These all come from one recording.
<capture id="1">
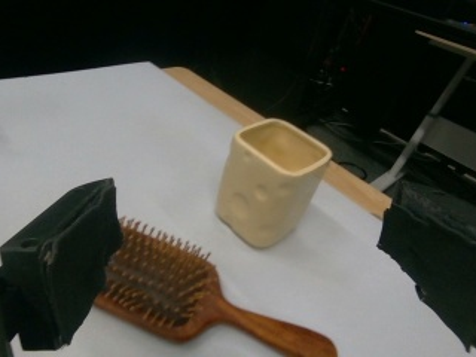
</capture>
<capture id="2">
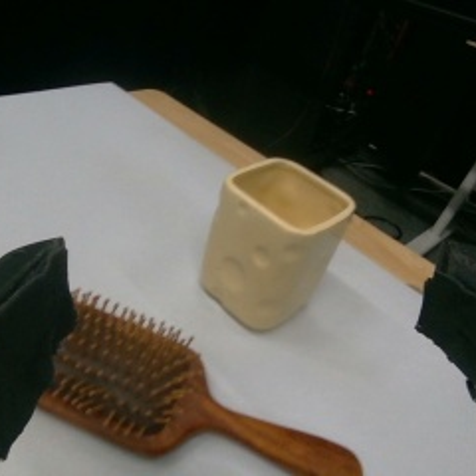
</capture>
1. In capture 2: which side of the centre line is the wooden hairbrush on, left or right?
left
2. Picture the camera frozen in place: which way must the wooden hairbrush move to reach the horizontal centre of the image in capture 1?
right
